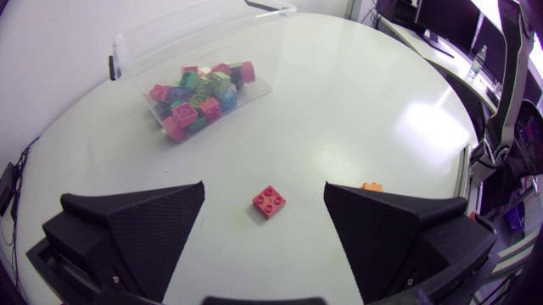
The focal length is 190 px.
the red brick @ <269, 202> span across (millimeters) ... 33
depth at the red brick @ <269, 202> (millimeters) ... 236
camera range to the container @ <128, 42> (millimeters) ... 251
